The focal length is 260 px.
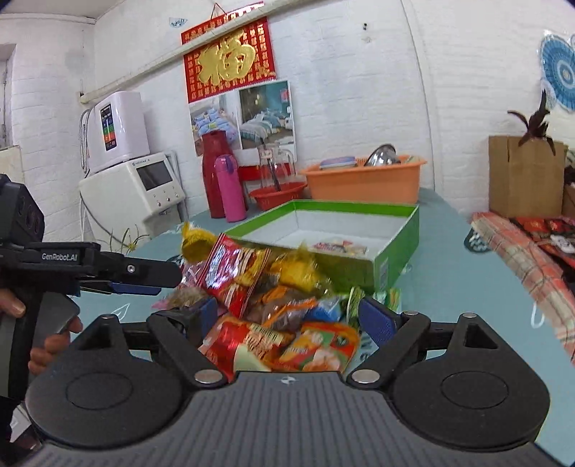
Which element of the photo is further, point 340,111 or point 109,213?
point 109,213

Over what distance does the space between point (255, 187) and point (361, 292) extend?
27.21 inches

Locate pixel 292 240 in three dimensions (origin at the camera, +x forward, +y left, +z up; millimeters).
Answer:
(535, -6, -15)

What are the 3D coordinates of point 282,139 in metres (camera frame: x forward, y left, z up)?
(0.824, 0.022, 0.298)

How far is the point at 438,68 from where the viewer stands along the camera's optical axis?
620 mm

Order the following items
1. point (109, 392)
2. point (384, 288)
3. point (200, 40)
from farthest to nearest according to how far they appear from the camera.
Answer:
1. point (200, 40)
2. point (384, 288)
3. point (109, 392)

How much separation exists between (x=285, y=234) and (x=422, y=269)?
29.4 cm

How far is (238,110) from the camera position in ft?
2.720

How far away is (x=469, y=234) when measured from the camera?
1.338 feet

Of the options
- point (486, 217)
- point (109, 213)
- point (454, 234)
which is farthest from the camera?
point (109, 213)

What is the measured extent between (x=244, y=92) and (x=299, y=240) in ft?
1.906

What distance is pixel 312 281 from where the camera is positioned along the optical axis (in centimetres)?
28.7

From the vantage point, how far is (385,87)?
0.698 meters

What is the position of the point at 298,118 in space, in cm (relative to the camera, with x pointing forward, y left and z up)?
(80.9, -3.0, 36.8)

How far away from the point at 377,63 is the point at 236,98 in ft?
1.568

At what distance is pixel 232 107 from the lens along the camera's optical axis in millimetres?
833

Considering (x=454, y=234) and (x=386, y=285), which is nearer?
(x=386, y=285)

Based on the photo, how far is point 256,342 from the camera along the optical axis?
22.5 centimetres

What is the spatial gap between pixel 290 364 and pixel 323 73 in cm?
81.6

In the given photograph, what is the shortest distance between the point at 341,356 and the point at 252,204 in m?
0.741

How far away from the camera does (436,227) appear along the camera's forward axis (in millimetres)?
468

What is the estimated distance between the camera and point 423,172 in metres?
0.757

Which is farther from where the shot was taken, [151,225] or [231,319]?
[151,225]
